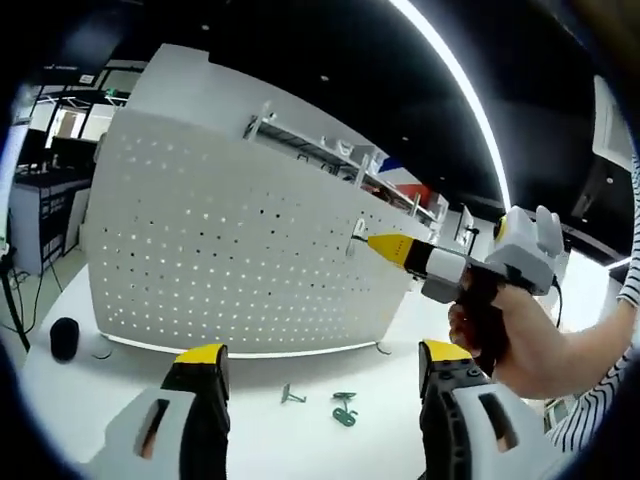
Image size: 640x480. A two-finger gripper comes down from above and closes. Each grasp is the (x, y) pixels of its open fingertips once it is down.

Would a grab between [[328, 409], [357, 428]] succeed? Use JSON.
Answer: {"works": true}

